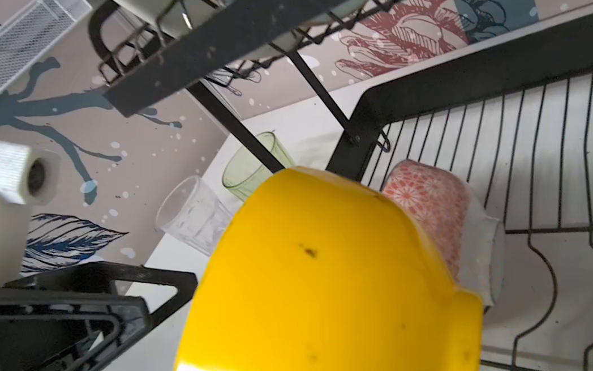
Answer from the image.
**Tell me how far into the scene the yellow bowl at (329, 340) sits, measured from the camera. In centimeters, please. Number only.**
7.7

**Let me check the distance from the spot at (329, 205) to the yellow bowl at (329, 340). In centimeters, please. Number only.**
3.2

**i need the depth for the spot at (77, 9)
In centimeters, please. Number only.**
63.1

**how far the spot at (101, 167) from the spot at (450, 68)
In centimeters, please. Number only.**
63.8

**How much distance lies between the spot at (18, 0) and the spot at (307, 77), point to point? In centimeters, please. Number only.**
59.2

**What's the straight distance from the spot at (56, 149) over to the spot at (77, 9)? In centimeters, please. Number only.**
22.1

